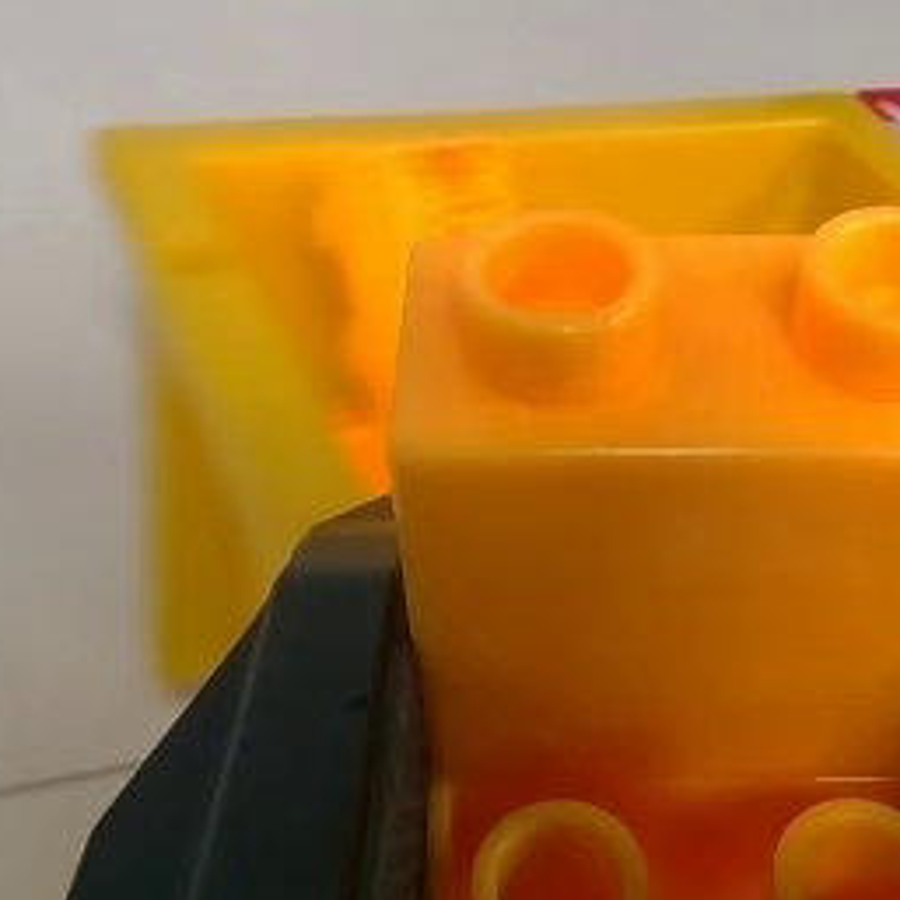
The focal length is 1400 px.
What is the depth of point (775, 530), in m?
0.071
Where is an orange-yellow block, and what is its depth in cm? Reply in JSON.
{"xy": [733, 481], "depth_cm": 7.0}
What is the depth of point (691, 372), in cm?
7.3
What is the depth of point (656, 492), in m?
0.070
